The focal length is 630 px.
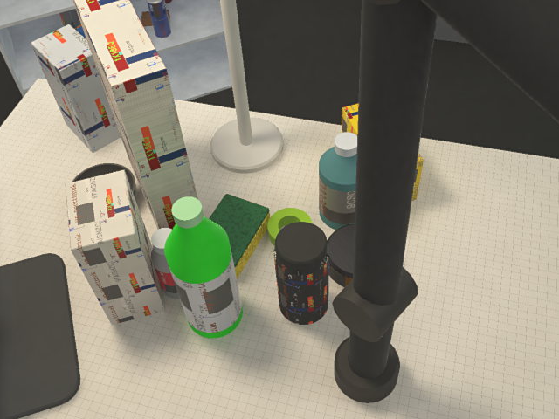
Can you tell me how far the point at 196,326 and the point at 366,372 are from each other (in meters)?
0.211

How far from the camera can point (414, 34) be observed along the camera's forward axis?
13.63 inches

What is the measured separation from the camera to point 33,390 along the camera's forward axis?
2.386 feet

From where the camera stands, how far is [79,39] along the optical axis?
0.891m

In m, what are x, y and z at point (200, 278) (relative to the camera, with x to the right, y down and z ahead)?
(-0.083, 0.072, 0.661)

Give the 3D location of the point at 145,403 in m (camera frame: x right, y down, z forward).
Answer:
(-0.154, 0.223, 0.721)

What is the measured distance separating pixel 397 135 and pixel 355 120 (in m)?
0.476

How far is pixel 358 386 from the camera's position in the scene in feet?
2.246

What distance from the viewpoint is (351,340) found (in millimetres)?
650

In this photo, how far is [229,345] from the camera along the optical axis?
29.97 inches

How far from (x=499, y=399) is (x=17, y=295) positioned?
23.68 inches

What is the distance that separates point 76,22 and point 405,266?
1.593 meters

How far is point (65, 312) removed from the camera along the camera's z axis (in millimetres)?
790

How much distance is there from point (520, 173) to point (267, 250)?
38.1 cm

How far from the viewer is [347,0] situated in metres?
2.492

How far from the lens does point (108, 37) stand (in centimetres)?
67.6

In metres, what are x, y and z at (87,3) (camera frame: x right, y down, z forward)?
(-0.220, -0.236, 0.719)

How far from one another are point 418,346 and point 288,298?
0.547 ft
